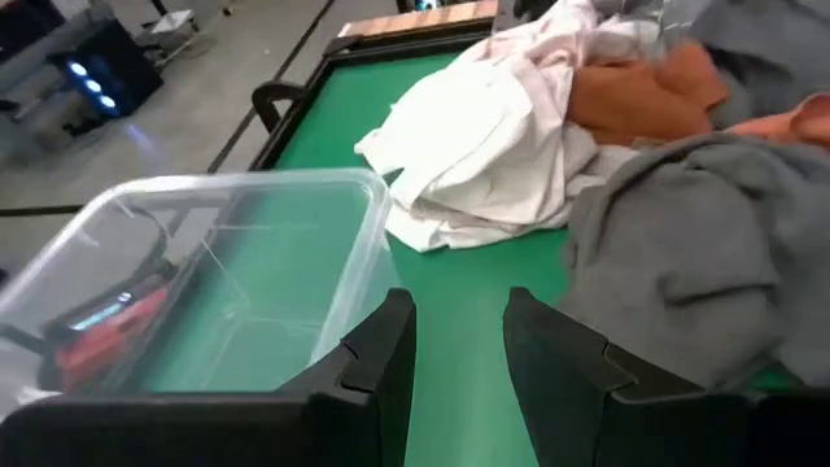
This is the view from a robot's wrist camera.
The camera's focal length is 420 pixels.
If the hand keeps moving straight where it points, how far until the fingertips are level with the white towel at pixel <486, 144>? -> 298 millimeters
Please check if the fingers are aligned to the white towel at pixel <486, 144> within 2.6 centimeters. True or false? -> false
